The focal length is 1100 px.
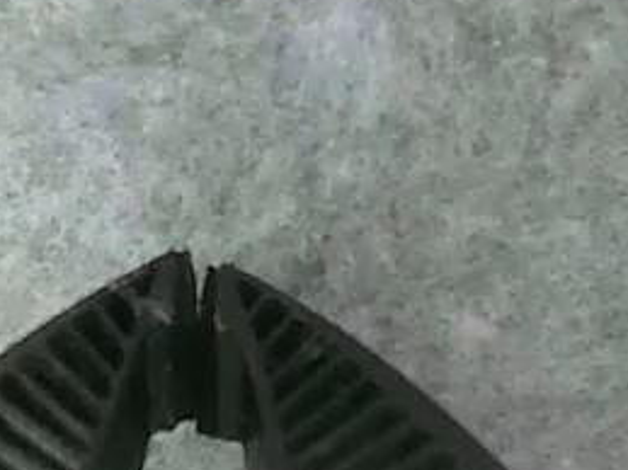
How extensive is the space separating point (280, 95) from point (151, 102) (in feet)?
0.048

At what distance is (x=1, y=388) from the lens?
0.341 ft

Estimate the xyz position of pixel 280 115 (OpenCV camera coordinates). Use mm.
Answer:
(-4, -14, 124)

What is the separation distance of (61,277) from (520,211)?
0.053 meters

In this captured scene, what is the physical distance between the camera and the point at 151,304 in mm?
116

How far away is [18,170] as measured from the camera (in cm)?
12.5

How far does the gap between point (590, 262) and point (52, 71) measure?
0.212 ft

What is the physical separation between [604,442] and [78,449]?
60 millimetres

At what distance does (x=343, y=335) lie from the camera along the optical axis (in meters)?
0.110

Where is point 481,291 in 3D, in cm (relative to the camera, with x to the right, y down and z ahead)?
(1.9, 0.6, 12.7)

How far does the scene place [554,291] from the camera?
4.98 inches

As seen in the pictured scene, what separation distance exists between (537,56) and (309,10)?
0.085ft

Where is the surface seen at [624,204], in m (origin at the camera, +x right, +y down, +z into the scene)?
(0.034, -0.004, 0.125)

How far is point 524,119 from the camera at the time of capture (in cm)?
12.4

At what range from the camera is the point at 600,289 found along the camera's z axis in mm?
126

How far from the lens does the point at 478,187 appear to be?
125mm

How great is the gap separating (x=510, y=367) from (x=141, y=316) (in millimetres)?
42

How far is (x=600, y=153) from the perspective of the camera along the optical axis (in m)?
0.125
